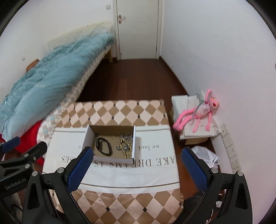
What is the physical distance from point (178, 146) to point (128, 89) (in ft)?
3.072

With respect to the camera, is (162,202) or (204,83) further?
(204,83)

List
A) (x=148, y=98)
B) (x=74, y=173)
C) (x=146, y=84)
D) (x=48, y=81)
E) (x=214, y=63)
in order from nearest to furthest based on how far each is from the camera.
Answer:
(x=74, y=173), (x=48, y=81), (x=214, y=63), (x=148, y=98), (x=146, y=84)

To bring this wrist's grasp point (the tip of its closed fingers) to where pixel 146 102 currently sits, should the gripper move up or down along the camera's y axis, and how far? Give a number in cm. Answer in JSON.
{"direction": "up", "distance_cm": 11.5}

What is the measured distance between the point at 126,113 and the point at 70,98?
0.427m

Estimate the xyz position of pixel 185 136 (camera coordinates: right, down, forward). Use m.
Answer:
(0.341, 0.140, 0.692)

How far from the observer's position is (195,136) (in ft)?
2.262

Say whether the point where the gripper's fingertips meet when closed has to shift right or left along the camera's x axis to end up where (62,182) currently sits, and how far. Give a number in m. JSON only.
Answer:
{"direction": "left", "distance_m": 0.054}

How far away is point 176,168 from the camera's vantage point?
1.103ft

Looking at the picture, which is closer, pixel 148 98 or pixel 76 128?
pixel 76 128

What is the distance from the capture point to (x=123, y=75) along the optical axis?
1618 mm

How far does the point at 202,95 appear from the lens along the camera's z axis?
2.712 feet

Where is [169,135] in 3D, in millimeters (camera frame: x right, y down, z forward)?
(135, 76, 425)

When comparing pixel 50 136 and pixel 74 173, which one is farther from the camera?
pixel 50 136

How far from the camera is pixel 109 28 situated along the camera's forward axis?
1.412 m

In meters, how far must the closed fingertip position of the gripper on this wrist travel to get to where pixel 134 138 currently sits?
0.213

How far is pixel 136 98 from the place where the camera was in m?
1.264

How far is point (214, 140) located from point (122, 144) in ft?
2.621

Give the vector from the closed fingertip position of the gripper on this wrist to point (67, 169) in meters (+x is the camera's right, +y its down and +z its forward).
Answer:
(-0.058, 0.006, -0.064)

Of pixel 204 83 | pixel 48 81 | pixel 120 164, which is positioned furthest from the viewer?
pixel 204 83

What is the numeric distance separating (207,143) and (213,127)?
0.565 feet

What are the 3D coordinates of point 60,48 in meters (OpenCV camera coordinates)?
(-1.417, -1.275, 1.277)

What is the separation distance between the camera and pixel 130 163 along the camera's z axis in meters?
0.341

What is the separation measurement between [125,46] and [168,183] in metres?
2.340

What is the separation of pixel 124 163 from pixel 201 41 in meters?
1.152

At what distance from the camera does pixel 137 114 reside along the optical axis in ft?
1.633

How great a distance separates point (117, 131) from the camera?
1.312 ft
